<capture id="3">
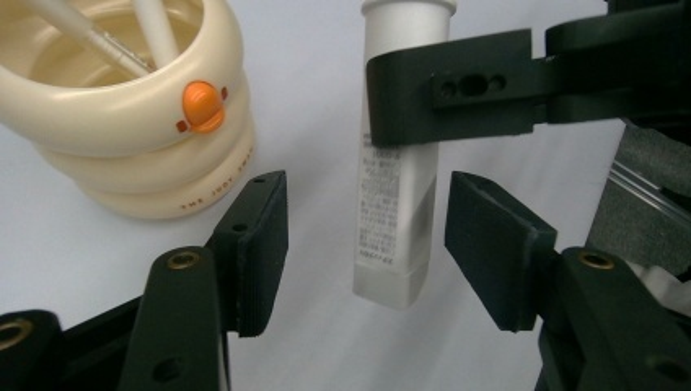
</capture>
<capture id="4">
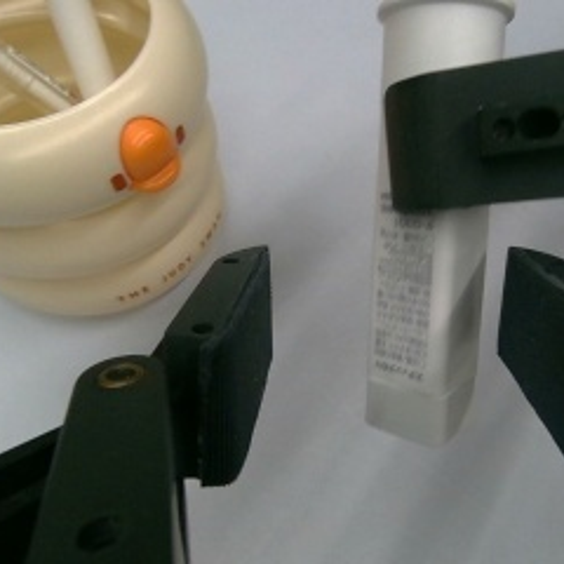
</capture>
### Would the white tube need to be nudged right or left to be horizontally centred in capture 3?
right

